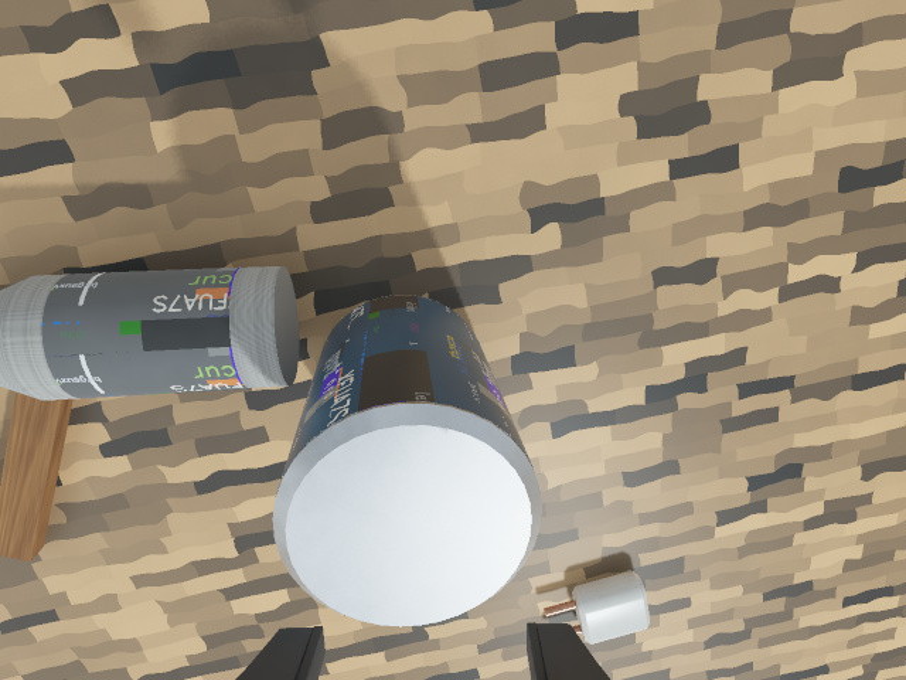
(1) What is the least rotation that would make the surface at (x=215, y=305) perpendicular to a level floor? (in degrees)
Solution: 50°.
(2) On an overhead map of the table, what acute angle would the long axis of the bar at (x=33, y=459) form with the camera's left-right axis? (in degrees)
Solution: 68°.
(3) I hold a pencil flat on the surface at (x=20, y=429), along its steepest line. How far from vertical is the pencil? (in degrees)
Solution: 90°.
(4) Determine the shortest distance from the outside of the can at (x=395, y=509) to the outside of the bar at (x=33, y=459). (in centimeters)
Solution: 10.3 centimetres.
